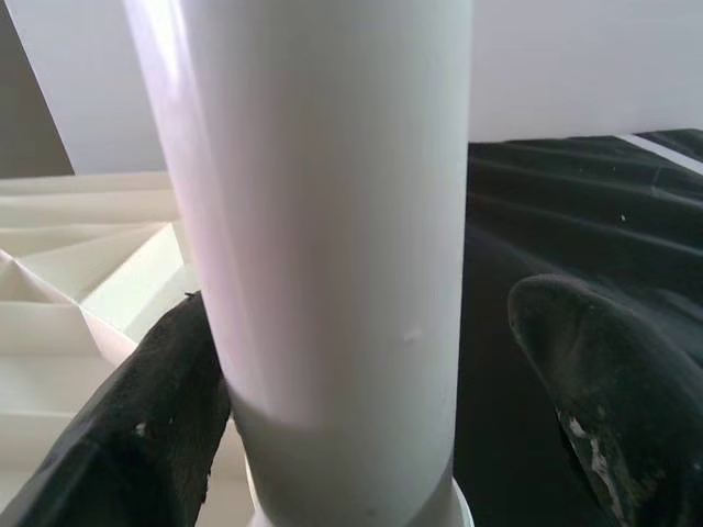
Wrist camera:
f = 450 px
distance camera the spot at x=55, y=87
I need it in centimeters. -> From the viewpoint of this photo, the spot at x=55, y=87 is 53.9 centimeters away.
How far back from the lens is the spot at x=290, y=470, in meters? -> The camera sees the spot at x=290, y=470 at a depth of 0.067 meters.
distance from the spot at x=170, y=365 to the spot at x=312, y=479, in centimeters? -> The segment joining the spot at x=170, y=365 and the spot at x=312, y=479 has a length of 2.7 centimeters.
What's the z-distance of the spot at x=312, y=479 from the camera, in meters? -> The z-distance from the camera to the spot at x=312, y=479 is 0.067 meters.
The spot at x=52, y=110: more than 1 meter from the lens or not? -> No
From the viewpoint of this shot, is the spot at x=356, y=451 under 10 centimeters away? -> Yes
